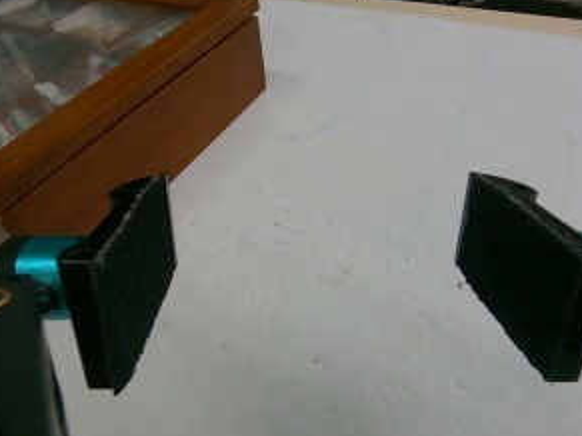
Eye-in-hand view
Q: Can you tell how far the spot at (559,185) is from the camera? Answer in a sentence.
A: I'd estimate 22.4 centimeters.
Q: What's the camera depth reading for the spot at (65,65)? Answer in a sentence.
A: The spot at (65,65) sits about 24.8 centimeters away.
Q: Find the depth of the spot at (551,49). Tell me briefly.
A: 32.1 centimeters, roughly.
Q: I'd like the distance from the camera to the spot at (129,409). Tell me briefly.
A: 15.8 centimeters or so.
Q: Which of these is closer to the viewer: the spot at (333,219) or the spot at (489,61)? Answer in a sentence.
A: The spot at (333,219) is closest.
